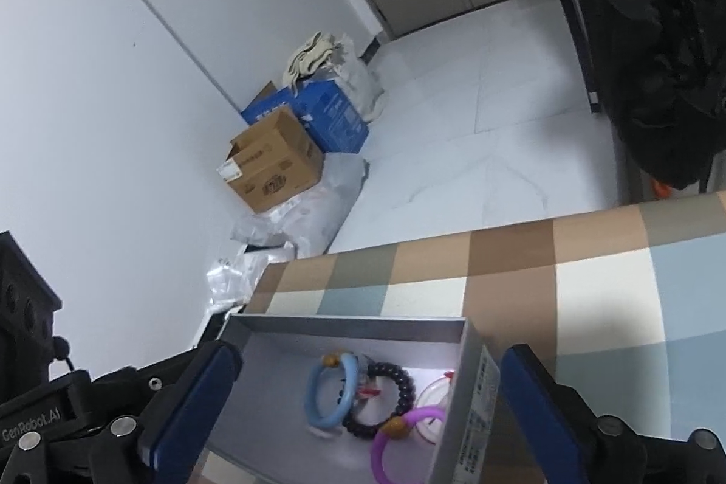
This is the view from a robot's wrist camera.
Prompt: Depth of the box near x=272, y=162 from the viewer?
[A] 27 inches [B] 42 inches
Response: [B] 42 inches

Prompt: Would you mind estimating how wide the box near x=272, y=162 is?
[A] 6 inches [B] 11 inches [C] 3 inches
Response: [B] 11 inches

